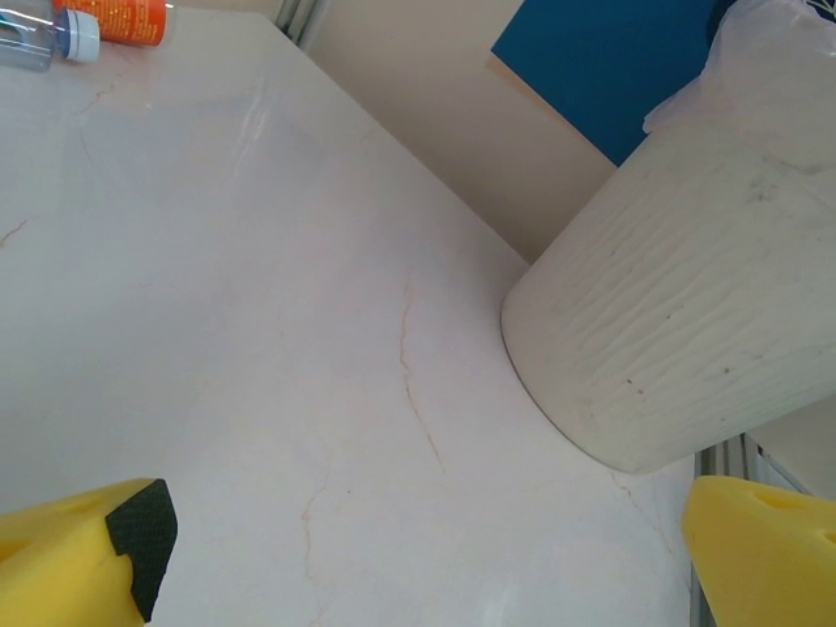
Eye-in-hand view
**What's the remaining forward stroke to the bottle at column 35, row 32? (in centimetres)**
~31.3 cm

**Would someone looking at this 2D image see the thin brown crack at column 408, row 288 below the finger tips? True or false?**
false

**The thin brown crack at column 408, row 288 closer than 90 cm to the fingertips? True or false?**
true

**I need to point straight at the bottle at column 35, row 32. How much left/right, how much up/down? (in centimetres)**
left: 25.7 cm, up: 9.3 cm

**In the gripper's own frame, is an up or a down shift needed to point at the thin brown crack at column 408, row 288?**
down

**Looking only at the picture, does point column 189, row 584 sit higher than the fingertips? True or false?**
false

